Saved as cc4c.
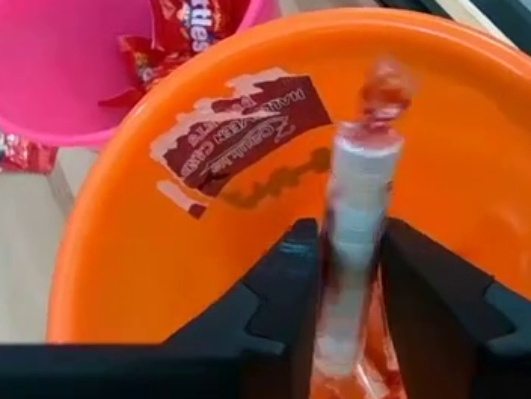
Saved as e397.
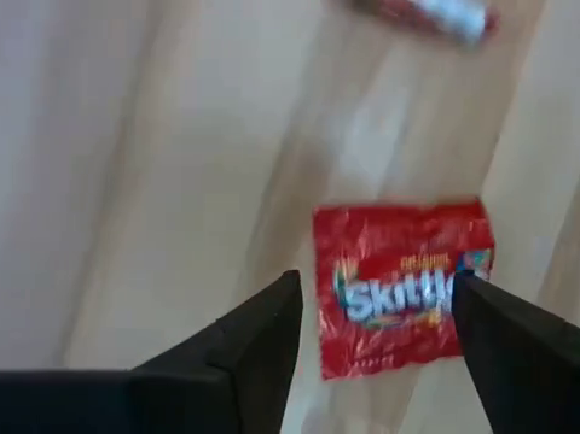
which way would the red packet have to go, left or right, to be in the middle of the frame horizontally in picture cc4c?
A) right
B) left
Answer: A
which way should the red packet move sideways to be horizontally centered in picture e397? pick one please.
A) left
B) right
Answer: A
